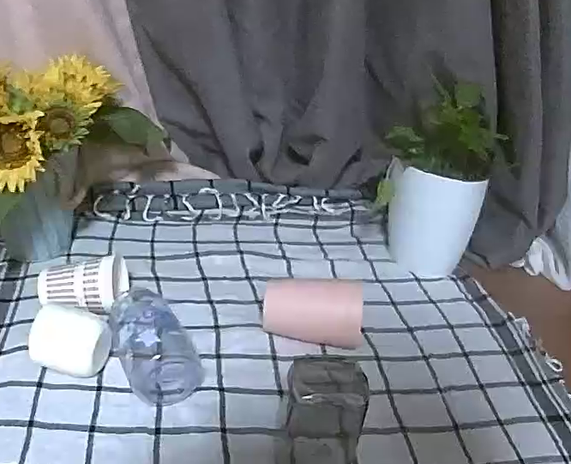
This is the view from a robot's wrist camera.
1. Determine the distance from the spot at x=74, y=7 to the spot at x=568, y=393. I need it in cm. No need to be exact.
81 centimetres.
2. Distance from the spot at x=506, y=159 to the spot at x=321, y=205? I need it in cm. No need to be exact.
32 centimetres.
3. the spot at x=74, y=7 vs the spot at x=345, y=158, which is further away
The spot at x=345, y=158.
4. Work out how far the spot at x=506, y=159 is from the camera's viewpoint. I need it in cm. No need to be exact.
77 centimetres.
5. What's the z-distance of the spot at x=568, y=393 from the camera? I need it in cm. No need to be exact.
55 centimetres.
